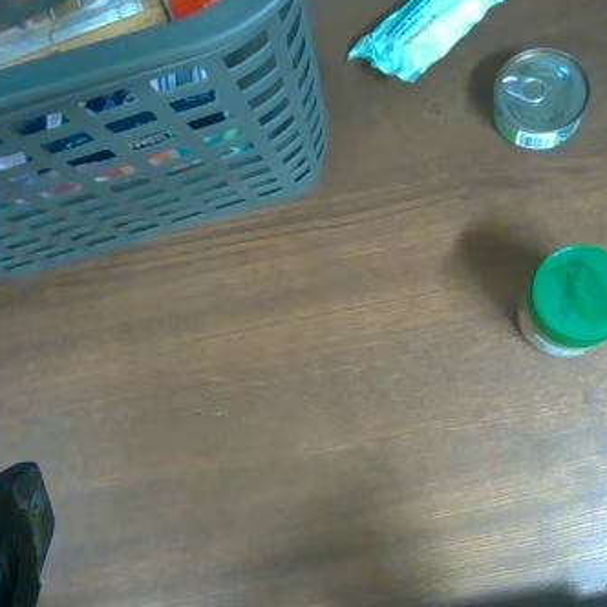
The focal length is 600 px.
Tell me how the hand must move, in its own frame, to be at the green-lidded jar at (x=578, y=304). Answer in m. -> right 0.142, down 0.104, forward 0.270
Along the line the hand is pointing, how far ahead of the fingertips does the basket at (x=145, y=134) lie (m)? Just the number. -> 0.245
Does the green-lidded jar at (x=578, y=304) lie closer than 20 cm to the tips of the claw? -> No
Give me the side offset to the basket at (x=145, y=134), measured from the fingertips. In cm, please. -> left 11.4
